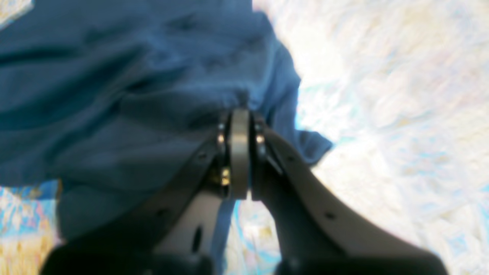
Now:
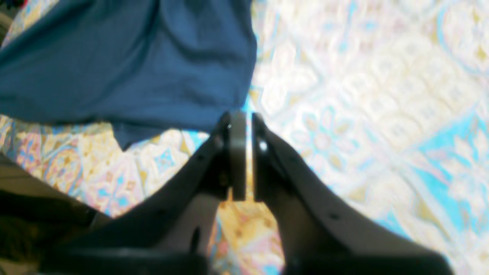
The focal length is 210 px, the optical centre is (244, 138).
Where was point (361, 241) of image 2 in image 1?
on the gripper
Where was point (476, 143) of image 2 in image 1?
out of view
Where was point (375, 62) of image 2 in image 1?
out of view
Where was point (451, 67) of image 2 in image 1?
out of view
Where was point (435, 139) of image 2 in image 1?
out of view
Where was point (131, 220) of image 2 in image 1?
on the gripper
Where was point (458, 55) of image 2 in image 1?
out of view
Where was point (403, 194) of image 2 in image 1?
out of view
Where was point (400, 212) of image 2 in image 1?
out of view
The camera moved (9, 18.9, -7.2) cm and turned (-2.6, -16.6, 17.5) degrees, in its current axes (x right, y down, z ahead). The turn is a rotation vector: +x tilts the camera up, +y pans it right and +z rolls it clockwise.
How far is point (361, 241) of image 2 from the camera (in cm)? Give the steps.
Same point in image 1: it moves with the camera, so can't triangulate
Depth by eye ~ 4.8 cm
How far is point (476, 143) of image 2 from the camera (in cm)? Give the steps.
Same point in image 1: out of view, so can't triangulate
Depth by eye ~ 16.6 cm
